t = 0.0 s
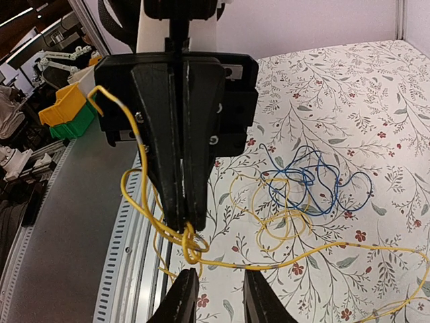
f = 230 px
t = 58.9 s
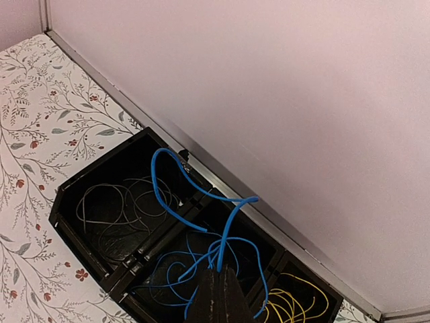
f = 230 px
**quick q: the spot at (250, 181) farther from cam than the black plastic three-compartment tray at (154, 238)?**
Yep

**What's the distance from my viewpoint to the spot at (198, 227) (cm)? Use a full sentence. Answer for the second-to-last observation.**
The spot at (198, 227) lies at roughly 8.1 cm from the camera.

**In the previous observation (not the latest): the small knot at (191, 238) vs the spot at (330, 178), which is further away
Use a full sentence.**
Between the small knot at (191, 238) and the spot at (330, 178), the greater distance from the camera belongs to the spot at (330, 178).

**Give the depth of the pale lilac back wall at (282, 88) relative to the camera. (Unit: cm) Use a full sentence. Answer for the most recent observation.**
The depth of the pale lilac back wall at (282, 88) is 23.8 cm.

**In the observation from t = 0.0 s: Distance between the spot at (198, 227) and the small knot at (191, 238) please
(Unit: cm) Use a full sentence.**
Going straight from the spot at (198, 227) to the small knot at (191, 238) covers 0.5 cm.

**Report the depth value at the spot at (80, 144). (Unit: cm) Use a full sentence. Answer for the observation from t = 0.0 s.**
The spot at (80, 144) appears at a camera distance of 66.9 cm.

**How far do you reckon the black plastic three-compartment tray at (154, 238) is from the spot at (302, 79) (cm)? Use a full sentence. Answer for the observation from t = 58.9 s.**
In the real scene, the black plastic three-compartment tray at (154, 238) and the spot at (302, 79) are separated by 22.6 cm, point to point.

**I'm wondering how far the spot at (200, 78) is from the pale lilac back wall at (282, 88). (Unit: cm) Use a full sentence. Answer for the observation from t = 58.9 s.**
In the real scene, the pale lilac back wall at (282, 88) and the spot at (200, 78) are separated by 11.9 cm, point to point.

